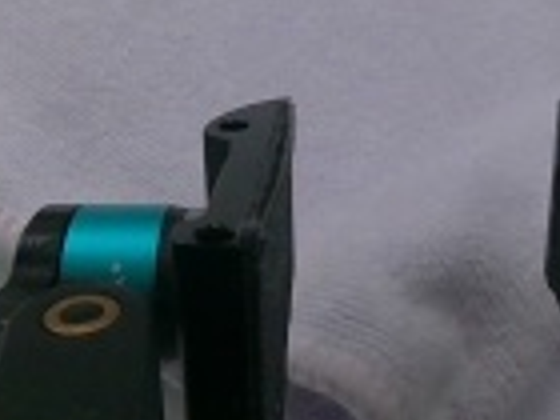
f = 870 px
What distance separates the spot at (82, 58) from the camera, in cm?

~17.4 centimetres

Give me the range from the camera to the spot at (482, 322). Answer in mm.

~130 millimetres

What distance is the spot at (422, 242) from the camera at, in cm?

~14.0 centimetres

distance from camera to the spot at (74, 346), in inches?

~2.7 inches

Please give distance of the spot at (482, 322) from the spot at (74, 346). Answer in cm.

~7.6 centimetres

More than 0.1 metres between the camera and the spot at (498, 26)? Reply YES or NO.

YES

